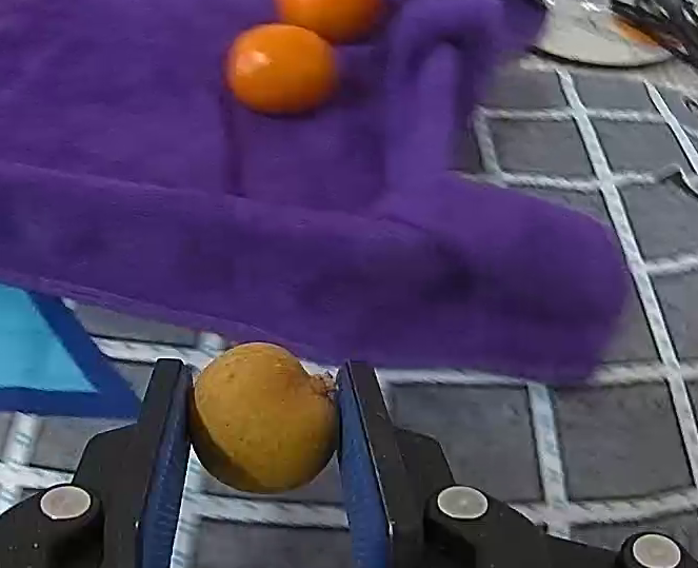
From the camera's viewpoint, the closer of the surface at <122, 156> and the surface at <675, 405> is the surface at <675, 405>.
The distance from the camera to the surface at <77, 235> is 15.0 cm.
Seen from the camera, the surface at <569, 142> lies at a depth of 23.0 cm.
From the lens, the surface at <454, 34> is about 20.0 cm away.
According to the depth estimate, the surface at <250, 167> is 20.1 cm from the camera.
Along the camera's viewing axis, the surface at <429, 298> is 15.4 cm out.
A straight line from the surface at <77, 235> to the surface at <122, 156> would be 5.7 cm long.
